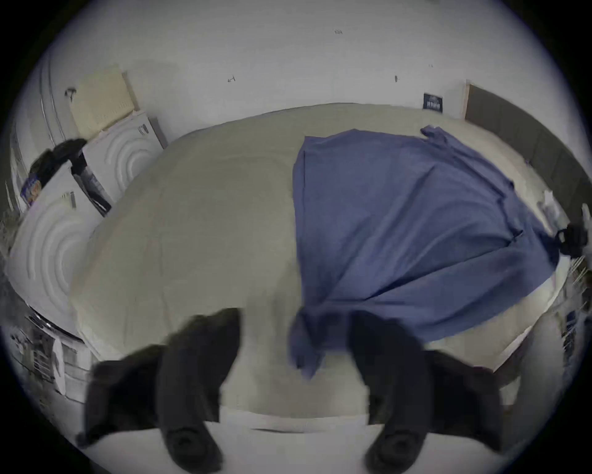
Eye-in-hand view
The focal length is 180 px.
(1) From the camera's point of view, which is nearer: the spot at pixel 293,111 or the spot at pixel 284,311? Answer in JSON.
Solution: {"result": "spot at pixel 284,311"}
(2) does the spot at pixel 318,309 exceed 300 mm in distance from the camera
Answer in JSON.
Solution: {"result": false}
(3) Work out how far the spot at pixel 280,193 is from the camera's viewpoint. Report lengths in millimeters. Answer in JSON.
Solution: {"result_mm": 283}
(4) Range to the spot at pixel 198,251? Report lengths in millimeters. Answer in JSON.
Solution: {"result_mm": 232}
(5) Tell me how far into the scene the spot at pixel 276,265 sits, measured from the camera. Report lengths in millimeters. Answer in JSON.
Solution: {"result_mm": 204}
(6) The spot at pixel 316,243 is how far from the camera? Report lengths in millimeters. Answer in JSON.
Solution: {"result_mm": 213}
